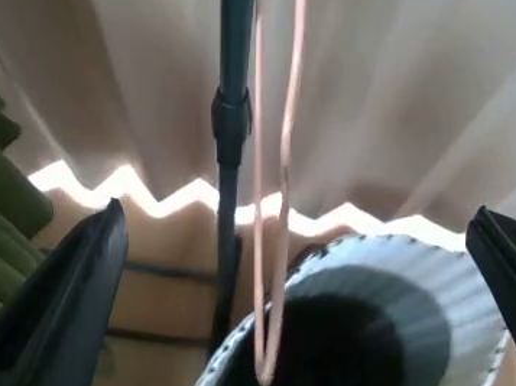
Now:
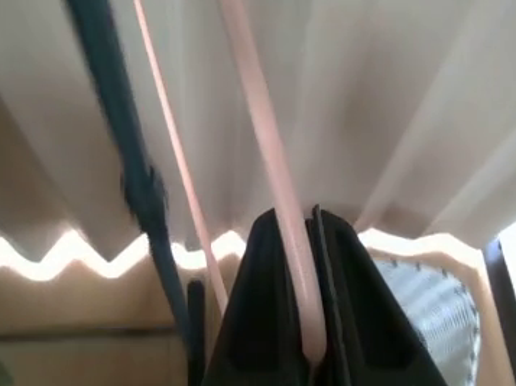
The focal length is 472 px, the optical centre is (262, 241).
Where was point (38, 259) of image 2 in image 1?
[92, 187]
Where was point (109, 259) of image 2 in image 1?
[158, 199]
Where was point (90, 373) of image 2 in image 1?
[123, 303]
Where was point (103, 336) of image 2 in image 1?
[141, 270]
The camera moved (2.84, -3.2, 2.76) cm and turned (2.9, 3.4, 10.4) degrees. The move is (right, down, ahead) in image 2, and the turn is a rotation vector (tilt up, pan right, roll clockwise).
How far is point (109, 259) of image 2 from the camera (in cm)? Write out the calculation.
Match in image 1: (158, 199)
Lens distortion: small
Without the rotation = (158, 199) rotated by (-2.9, -3.4, -10.4) degrees = (125, 245)
Disparity in x = 125 - 109 = 16 px
Pixels from centre = 125 - 262 = -137 px
Depth = (focal length * move right - pixels from centre * move ahead) / disparity = (472 * 2.84 - (-137) * 2.76) / 16 = (1340.48 - (-378.12)) / 16 = 1718.6 / 16 = 107.4 cm
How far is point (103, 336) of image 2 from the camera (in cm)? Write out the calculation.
Match in image 1: (141, 270)
Lens distortion: small
Without the rotation = (141, 270) rotated by (-2.9, -3.4, -10.4) degrees = (120, 319)
Disparity in x = 120 - 103 = 17 px
Pixels from centre = 120 - 262 = -142 px
Depth = (focal length * move right - pixels from centre * move ahead) / disparity = (472 * 2.84 - (-142) * 2.76) / 17 = (1340.48 - (-391.92)) / 17 = 1732.4 / 17 = 101.9 cm
